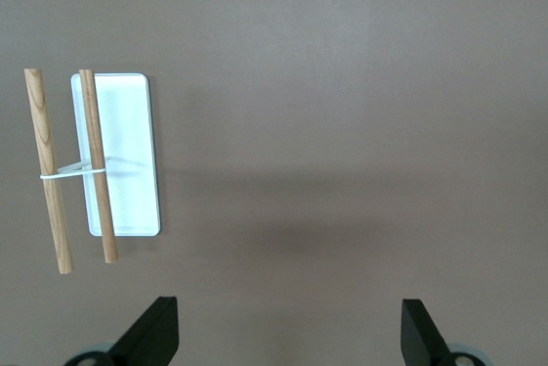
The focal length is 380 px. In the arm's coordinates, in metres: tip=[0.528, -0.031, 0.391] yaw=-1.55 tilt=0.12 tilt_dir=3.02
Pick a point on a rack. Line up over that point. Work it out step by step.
Rack: at (93, 163)
Where the gripper would land: (313, 148)
Offset right in the picture ≈ -0.267 m
Offset up in the picture ≈ 0.005 m (measured parallel to the ground, though from here the point appears below the landing spot)
Picture right, in the arm's axes = (cos(yaw), sin(yaw)) = (cos(-1.55), sin(-1.55)) = (0.021, -1.000)
Picture up, in the arm's axes = (-sin(yaw), cos(yaw)) = (1.000, 0.021)
Move = offset right · picture right + offset up · picture up = -0.267 · (0.021, -1.000) + 0.005 · (1.000, 0.021) = (-0.001, 0.267) m
Target = tip + move = (0.528, -0.031) + (-0.001, 0.267) = (0.527, 0.236) m
Distance to move = √((-0.001)² + 0.267²) = 0.267 m
Lined up before moving (within 0.02 m)? 0.267 ≥ 0.02, so no
